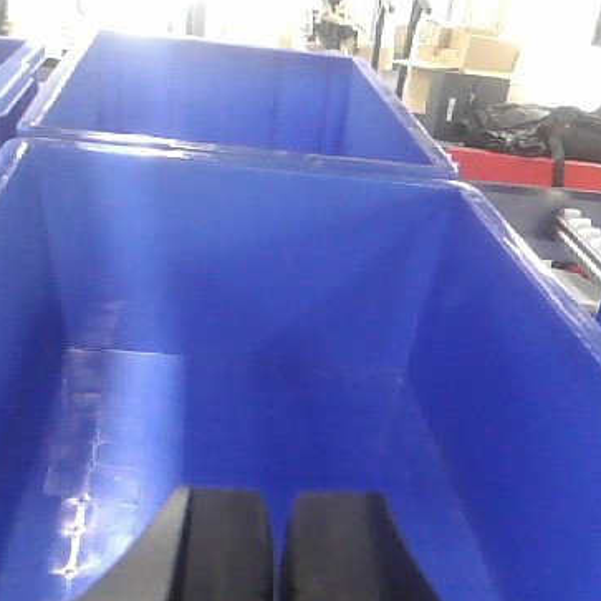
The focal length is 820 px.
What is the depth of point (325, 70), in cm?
98.6
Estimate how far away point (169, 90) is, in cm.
99.9
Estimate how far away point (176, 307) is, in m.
0.645
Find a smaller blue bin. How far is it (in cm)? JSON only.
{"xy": [201, 95], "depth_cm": 100.1}
